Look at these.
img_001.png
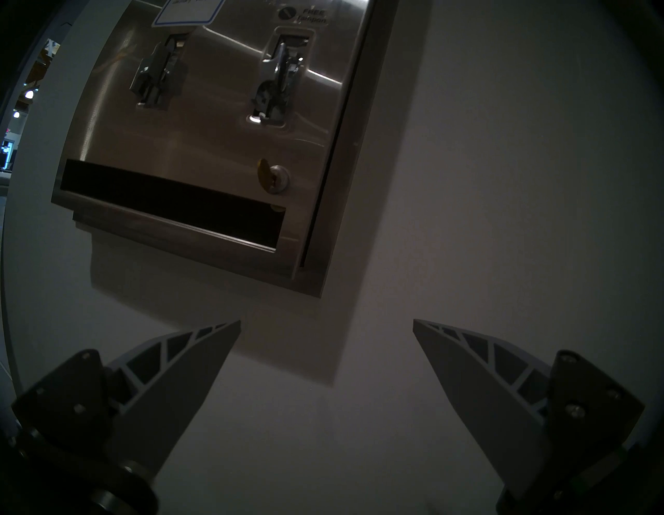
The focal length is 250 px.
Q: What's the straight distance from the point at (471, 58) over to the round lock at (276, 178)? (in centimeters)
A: 25.5 centimeters.
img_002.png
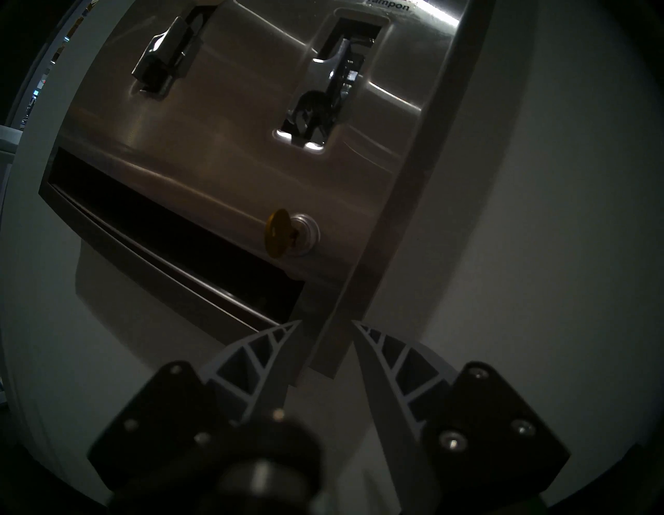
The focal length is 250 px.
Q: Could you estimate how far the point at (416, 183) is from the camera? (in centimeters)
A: 18.0 centimeters.
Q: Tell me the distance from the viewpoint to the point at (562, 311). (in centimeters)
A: 17.0 centimeters.
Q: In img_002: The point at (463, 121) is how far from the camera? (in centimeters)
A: 18.2 centimeters.
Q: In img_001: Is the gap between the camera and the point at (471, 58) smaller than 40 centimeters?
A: Yep.
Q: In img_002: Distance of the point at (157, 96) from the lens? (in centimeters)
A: 16.3 centimeters.
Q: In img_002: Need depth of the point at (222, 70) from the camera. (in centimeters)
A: 15.8 centimeters.
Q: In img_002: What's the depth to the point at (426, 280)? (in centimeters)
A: 18.6 centimeters.
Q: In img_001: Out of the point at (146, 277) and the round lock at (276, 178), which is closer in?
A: The round lock at (276, 178).
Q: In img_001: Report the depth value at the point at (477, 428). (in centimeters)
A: 7.0 centimeters.
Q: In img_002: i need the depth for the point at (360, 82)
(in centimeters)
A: 14.0 centimeters.
